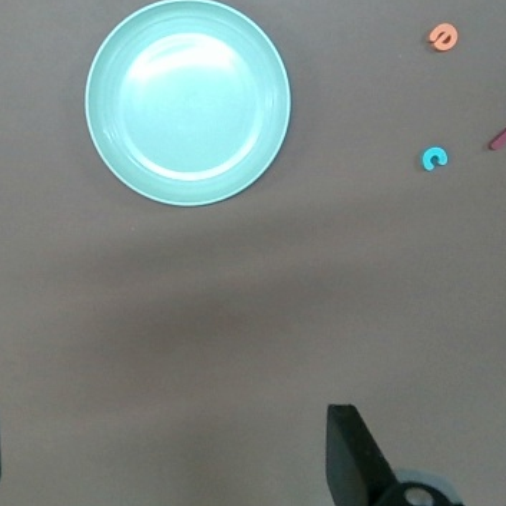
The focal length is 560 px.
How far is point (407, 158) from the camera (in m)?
0.568
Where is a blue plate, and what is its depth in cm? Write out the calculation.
Position in the image: (187, 82)
Edge pixels: (86, 102), (290, 102)
Size in the image = 290 - 86 = 204 px
True size: about 19.7 cm
Distance from the camera = focal length * true size / size in the image = 560 * 19.7 / 204 = 54.1 cm
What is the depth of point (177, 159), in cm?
56.4
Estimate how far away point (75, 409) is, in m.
0.619
